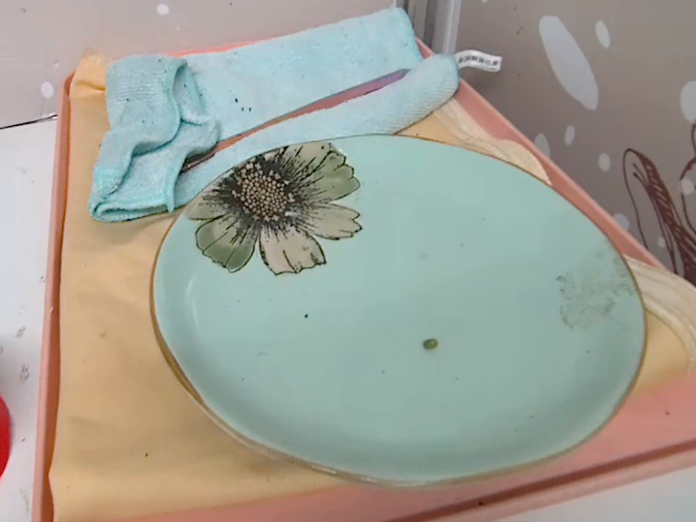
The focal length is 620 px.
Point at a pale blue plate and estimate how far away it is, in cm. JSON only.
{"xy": [398, 308], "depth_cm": 26.5}
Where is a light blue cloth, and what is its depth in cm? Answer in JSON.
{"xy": [188, 103], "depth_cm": 39.4}
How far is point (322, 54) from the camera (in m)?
0.44
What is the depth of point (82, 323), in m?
0.26
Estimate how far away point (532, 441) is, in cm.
20.6
